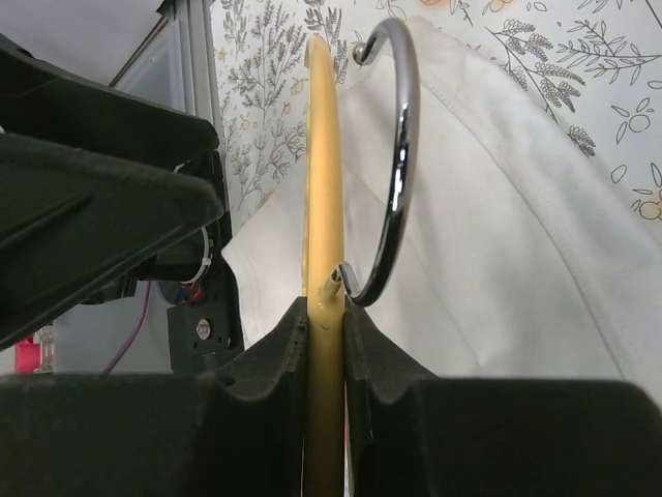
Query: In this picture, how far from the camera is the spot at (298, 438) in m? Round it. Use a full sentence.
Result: Along the camera's viewing axis, the spot at (298, 438) is 0.09 m out.
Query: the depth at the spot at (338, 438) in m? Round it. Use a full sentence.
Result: Seen from the camera, the spot at (338, 438) lies at a depth of 0.11 m.
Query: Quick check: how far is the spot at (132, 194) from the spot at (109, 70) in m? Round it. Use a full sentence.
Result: The direct distance between the spot at (132, 194) and the spot at (109, 70) works out to 0.59 m.
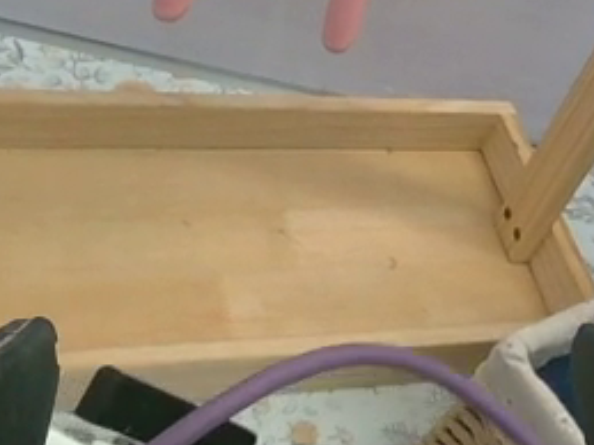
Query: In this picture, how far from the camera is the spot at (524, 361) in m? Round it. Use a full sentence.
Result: Along the camera's viewing axis, the spot at (524, 361) is 0.45 m out.
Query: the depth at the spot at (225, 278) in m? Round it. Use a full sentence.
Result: Seen from the camera, the spot at (225, 278) lies at a depth of 0.66 m.
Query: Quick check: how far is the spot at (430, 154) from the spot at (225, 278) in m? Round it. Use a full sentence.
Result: The direct distance between the spot at (430, 154) and the spot at (225, 278) works out to 0.24 m.
